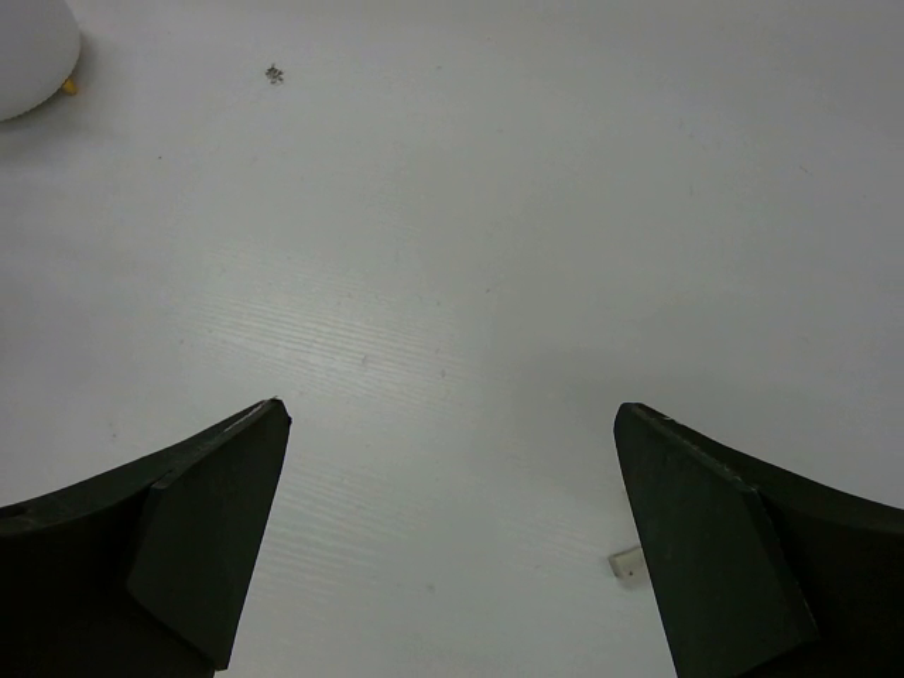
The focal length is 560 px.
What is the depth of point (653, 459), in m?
0.12
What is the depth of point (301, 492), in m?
0.34
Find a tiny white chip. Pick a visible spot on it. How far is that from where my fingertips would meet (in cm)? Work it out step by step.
Where the fingertips would meet: pixel (447, 414), depth ≈ 14.9 cm
Tiny white chip: pixel (632, 564), depth ≈ 32.0 cm
Forward = object depth − fingertip depth = 32.0 − 14.9 = 17.1 cm
Right of the fingertips ≈ 10.7 cm
Down from the fingertips ≈ 11.1 cm
Distance = √(forward² + right² + down²) = √(17.1² + 10.7² + 11.1²) = 23.0 cm
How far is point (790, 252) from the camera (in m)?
0.40
